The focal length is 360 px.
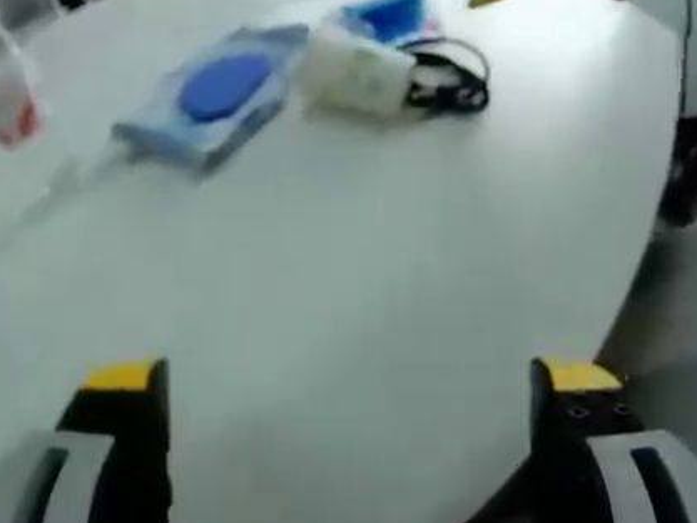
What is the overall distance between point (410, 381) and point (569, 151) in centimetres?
25.1

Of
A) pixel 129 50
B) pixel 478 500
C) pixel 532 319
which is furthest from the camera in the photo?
pixel 129 50

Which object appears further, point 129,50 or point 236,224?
point 129,50

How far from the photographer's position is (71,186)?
224mm

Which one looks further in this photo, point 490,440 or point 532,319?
point 532,319

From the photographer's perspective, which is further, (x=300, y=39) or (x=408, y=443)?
(x=300, y=39)

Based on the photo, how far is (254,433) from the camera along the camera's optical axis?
15.0cm

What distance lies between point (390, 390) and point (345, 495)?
0.187ft

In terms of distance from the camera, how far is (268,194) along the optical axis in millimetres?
225

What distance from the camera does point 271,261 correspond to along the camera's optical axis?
7.86 inches

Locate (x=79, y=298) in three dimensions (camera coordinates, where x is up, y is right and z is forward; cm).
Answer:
(-2.9, -16.9, 17.7)

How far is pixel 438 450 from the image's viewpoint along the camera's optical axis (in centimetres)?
14.9

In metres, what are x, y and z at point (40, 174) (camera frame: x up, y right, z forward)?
(0.069, -0.287, 0.230)

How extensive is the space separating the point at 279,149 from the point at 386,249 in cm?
11.3

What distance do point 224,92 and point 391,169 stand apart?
0.161m

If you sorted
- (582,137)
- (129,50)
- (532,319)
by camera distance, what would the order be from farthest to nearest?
1. (129,50)
2. (582,137)
3. (532,319)

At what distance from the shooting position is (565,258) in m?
0.207

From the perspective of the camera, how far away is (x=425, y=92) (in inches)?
10.59

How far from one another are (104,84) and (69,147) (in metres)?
0.120

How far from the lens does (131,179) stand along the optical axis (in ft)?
0.752

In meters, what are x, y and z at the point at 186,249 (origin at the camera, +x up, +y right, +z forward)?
(0.005, -0.099, 0.201)

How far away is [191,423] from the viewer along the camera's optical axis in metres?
0.149

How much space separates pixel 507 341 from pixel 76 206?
0.311 meters
